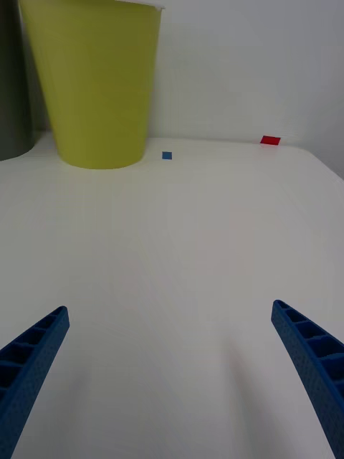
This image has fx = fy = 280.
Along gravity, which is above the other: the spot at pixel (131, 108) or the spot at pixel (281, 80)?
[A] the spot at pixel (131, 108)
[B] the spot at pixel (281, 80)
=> B
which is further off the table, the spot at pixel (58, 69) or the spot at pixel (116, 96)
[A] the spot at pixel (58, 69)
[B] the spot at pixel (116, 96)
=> A
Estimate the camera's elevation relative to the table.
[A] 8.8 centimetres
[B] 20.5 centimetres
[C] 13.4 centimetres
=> B
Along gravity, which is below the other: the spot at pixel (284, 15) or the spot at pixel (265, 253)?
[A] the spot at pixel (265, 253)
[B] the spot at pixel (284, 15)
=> A
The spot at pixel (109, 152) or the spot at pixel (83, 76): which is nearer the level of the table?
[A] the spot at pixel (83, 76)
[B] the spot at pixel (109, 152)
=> B
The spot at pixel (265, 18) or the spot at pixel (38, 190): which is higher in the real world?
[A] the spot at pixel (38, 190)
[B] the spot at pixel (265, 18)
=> B
